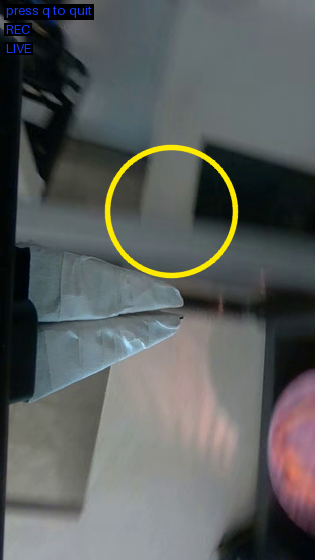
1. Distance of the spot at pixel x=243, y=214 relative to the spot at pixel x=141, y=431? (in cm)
42.6 cm
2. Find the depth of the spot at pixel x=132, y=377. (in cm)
45.6 cm
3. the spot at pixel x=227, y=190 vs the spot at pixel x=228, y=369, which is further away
The spot at pixel x=227, y=190
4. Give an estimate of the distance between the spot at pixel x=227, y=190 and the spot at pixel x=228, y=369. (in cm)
33.9 cm
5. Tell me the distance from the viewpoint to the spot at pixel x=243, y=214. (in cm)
54.7 cm
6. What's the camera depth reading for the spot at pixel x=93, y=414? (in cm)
45.1 cm
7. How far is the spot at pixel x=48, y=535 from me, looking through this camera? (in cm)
39.8 cm
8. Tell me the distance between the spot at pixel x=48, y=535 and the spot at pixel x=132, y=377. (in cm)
24.6 cm
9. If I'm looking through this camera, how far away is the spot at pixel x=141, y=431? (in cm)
44.1 cm
